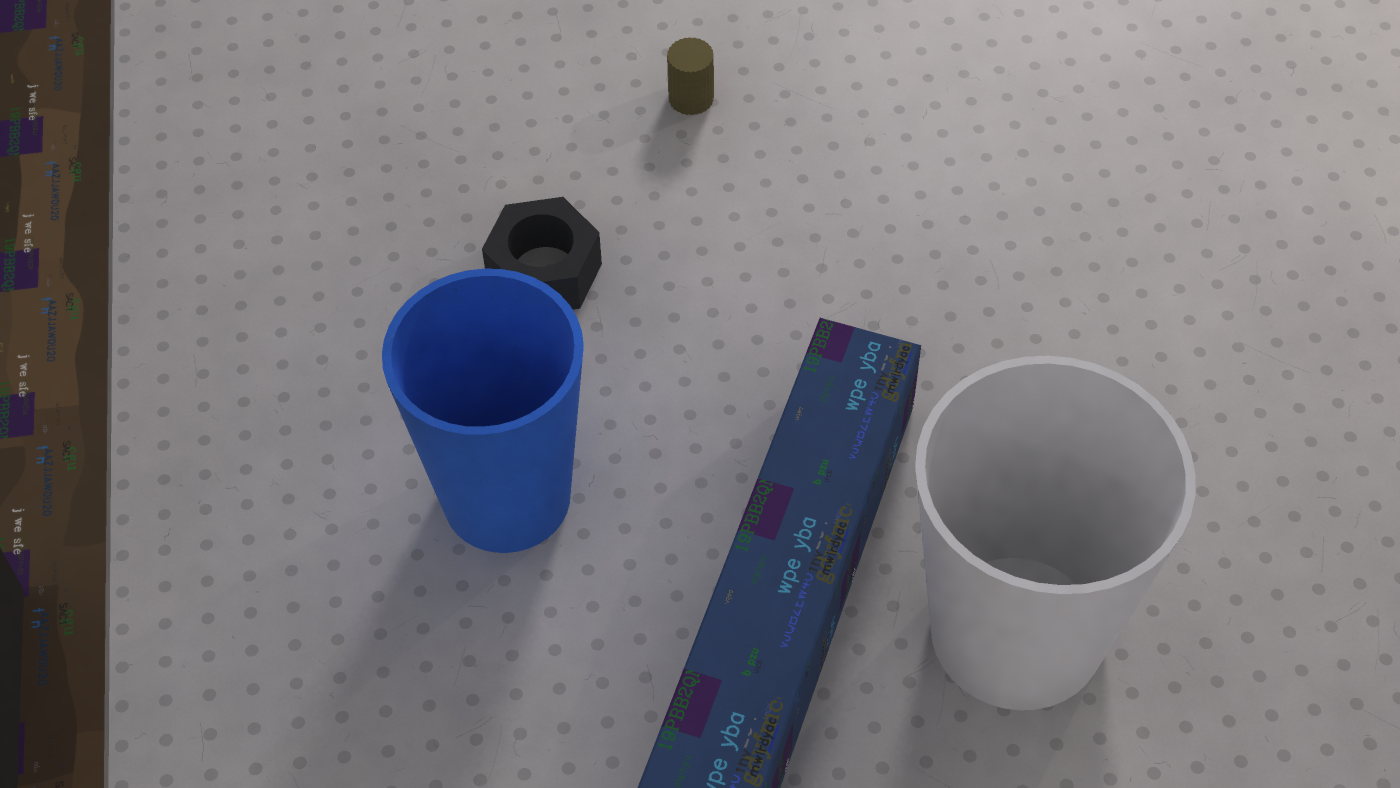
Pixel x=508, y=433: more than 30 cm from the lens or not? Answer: Yes.
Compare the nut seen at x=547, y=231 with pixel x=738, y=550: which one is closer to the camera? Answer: Pretty sure it's pixel x=738, y=550.
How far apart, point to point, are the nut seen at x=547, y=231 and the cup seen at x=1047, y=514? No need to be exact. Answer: I get 22 cm.
